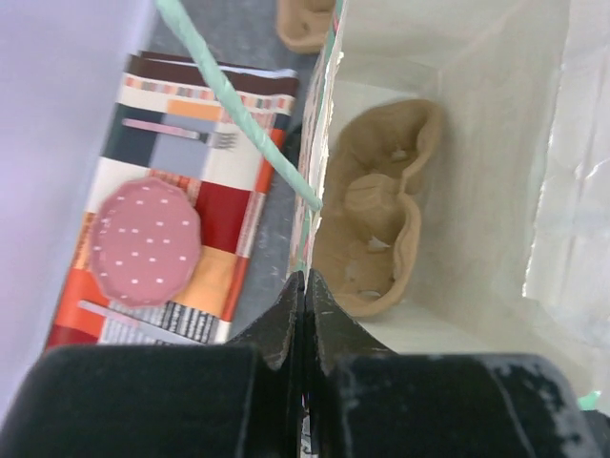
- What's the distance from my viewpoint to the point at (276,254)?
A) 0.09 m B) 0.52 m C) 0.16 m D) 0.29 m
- B
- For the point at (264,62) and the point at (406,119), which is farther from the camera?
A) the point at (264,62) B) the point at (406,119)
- A
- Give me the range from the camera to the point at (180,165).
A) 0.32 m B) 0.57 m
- B
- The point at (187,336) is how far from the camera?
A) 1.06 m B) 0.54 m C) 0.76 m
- B
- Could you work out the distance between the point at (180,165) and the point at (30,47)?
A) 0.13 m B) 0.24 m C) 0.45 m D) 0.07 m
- B
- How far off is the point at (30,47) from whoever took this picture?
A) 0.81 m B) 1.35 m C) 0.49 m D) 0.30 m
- C
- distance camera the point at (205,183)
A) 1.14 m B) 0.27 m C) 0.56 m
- C
